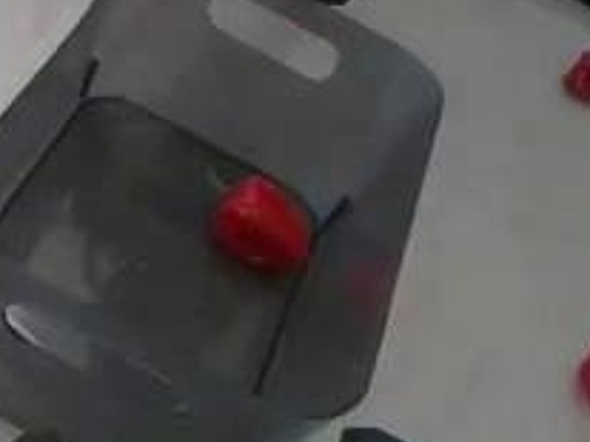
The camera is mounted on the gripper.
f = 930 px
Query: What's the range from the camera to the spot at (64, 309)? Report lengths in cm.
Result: ~24.0 centimeters
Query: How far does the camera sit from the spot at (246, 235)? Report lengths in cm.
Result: ~37.1 centimeters
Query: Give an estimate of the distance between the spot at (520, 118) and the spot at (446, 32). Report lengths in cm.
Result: ~7.1 centimeters
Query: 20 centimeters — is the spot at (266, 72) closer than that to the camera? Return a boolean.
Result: false
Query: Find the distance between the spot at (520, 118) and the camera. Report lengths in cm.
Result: ~56.2 centimeters
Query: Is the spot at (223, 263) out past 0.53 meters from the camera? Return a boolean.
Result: false
